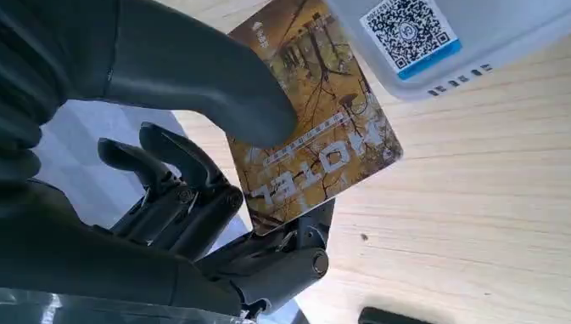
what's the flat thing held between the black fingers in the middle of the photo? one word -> card
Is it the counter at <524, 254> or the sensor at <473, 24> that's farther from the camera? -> Between the sensor at <473, 24> and the counter at <524, 254>, the one that lies farther from the camera is the counter.
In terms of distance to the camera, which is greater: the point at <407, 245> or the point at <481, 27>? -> Checking the point at <407, 245> against the point at <481, 27>, the farther from the camera turns out to be the point at <407, 245>.
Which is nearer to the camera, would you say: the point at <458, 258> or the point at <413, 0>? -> Between the point at <413, 0> and the point at <458, 258>, the nearer to the camera turns out to be the point at <413, 0>.
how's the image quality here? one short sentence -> it's bright enough but a bit soft and low-res.
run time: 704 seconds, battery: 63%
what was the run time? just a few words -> 704 seconds
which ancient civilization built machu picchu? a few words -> the inca
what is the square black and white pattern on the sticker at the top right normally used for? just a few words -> scanning to get information
